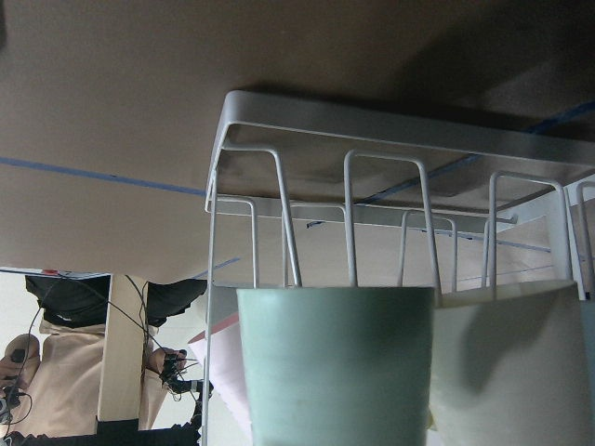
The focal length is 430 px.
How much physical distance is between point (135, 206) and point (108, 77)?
0.17 m

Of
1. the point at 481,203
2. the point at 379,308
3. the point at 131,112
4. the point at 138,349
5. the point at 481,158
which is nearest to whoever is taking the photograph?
the point at 379,308

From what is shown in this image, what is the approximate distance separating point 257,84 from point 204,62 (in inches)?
0.88

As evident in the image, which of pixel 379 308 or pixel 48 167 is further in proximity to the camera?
pixel 48 167

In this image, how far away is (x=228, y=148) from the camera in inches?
7.66

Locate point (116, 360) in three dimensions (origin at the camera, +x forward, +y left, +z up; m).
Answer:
(1.167, 0.490, -0.364)

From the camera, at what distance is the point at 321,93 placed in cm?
17.8

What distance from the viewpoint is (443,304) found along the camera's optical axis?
0.22 meters

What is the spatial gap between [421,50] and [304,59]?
0.136 ft

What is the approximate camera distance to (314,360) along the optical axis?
5.25 inches

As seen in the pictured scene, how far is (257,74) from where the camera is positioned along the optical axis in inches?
6.53

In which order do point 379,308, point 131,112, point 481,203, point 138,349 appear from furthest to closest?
point 138,349 > point 481,203 > point 131,112 > point 379,308

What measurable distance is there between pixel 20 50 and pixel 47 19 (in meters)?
0.02

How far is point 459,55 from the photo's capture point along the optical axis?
155mm

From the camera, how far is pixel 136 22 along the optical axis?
0.456 feet

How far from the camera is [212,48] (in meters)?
0.15

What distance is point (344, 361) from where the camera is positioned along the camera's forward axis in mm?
132

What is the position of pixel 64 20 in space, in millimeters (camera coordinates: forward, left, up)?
(138, 75, 66)

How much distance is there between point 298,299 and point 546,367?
10.2 centimetres

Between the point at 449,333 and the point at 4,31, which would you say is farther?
the point at 449,333

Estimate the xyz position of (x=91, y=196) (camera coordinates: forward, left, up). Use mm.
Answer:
(300, 143, 20)

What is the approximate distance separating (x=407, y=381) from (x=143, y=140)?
167 mm

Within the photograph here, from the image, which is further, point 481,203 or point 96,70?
point 481,203
